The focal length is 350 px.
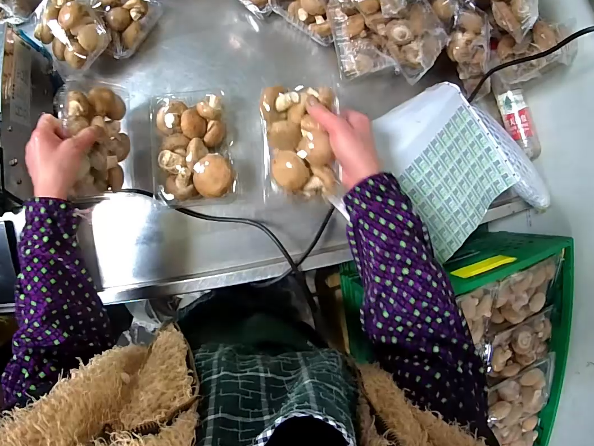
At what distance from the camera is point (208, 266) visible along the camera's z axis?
52.3 cm

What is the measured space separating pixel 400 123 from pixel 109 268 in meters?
0.578

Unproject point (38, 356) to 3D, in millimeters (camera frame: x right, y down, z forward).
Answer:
(-248, 140, 252)

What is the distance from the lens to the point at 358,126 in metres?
0.402

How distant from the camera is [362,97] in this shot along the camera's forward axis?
0.575m

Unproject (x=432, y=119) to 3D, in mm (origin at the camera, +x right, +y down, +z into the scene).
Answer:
(214, -153, 486)

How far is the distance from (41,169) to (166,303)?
3.369ft

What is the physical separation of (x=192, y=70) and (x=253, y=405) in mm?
506

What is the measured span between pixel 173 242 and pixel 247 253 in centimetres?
11.8

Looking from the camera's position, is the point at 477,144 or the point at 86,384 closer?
the point at 86,384

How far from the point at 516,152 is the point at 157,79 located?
0.631 meters

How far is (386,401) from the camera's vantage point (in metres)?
0.248

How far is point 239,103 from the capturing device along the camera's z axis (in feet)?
1.721

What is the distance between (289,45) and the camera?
53.6 cm

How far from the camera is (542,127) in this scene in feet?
1.700

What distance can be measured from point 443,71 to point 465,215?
0.877 ft

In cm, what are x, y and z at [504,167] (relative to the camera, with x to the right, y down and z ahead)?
(36.4, -8.6, 51.5)

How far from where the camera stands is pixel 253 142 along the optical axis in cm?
52.1

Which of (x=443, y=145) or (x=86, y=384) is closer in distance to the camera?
(x=86, y=384)

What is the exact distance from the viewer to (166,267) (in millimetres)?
518
